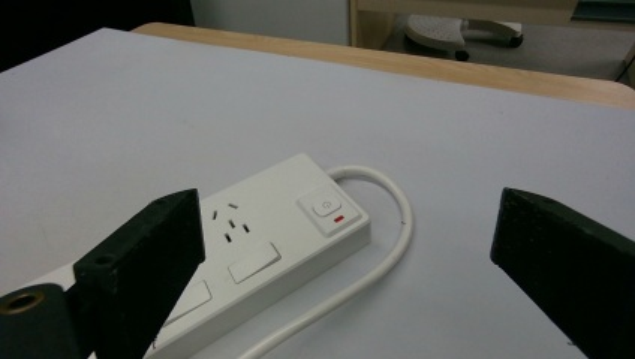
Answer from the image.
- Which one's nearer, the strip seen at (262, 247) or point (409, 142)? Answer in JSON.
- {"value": "strip seen at (262, 247)"}
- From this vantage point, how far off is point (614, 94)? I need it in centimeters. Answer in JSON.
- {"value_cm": 34.9}
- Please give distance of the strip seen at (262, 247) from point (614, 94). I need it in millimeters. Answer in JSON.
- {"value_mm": 407}
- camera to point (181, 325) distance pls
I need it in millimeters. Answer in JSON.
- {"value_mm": 167}
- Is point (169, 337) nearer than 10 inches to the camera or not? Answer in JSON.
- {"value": true}
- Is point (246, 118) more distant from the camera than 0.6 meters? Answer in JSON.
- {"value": false}
